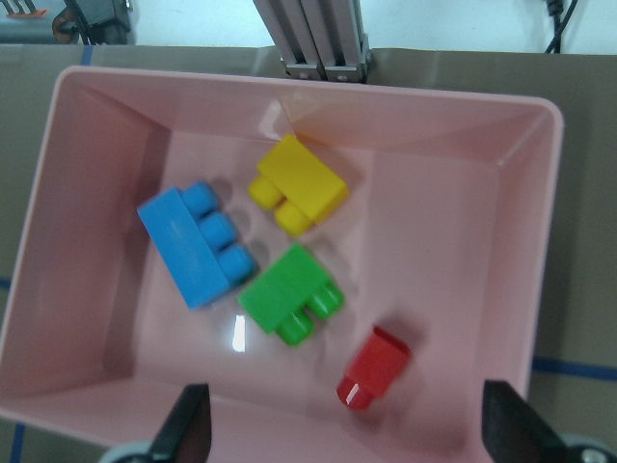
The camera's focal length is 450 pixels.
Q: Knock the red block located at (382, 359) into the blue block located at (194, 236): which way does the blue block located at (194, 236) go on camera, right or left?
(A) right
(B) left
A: B
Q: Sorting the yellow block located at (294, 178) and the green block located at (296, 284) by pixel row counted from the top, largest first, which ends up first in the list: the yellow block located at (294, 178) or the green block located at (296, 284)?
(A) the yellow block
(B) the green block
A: B
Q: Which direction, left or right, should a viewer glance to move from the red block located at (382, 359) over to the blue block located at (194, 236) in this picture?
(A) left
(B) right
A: A
